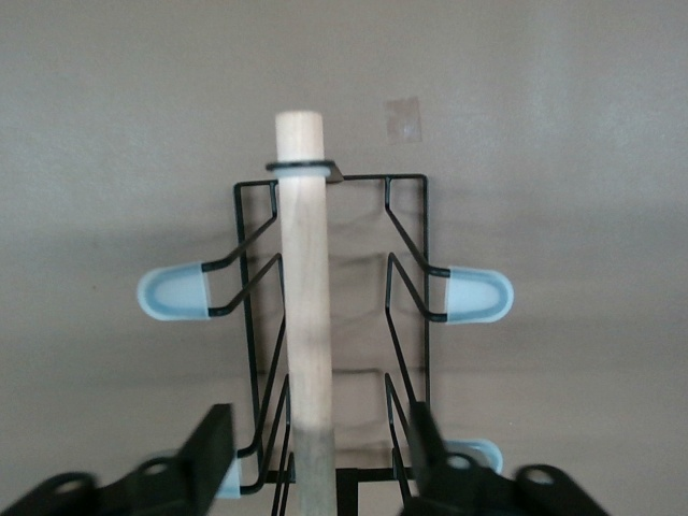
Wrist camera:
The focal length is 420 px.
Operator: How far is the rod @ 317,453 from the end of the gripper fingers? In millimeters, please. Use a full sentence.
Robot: Distance from the claw tips to the rod @ 317,453 is estimated at 31 mm.
